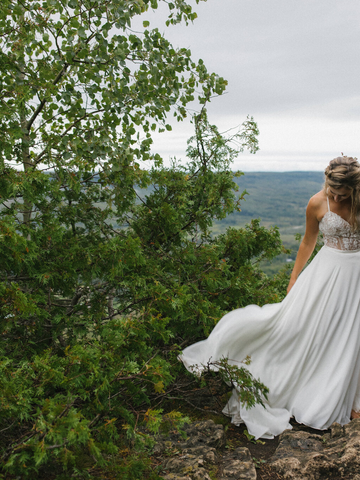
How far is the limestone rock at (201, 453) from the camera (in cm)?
343.0
